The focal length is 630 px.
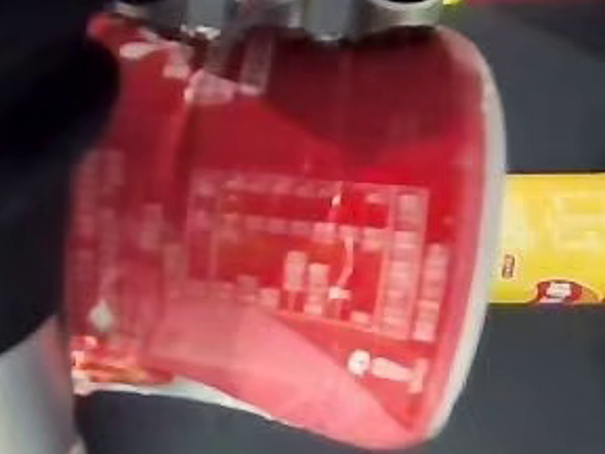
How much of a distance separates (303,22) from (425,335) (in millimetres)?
74

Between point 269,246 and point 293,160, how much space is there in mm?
12

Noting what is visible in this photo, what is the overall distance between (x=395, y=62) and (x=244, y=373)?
5.0 centimetres

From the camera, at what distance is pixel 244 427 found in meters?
0.560

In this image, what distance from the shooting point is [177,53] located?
3.79 inches

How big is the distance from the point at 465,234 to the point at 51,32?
0.195 feet

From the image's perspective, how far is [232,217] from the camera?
0.089m

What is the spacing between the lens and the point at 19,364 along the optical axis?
0.219 ft

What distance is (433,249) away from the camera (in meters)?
0.089

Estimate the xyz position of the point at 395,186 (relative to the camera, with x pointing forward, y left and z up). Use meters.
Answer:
(0.090, -0.012, 0.006)

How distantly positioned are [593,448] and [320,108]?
1.856ft

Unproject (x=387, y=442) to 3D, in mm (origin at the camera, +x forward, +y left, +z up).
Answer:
(96, -12, -31)

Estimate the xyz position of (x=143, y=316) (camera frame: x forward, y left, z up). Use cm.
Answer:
(8.9, 2.3, -1.3)

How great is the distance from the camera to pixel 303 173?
90 mm

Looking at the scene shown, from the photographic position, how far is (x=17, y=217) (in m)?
0.056

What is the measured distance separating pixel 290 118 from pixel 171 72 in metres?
0.020

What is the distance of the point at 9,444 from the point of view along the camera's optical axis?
2.78 inches

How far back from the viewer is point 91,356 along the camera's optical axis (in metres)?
0.090
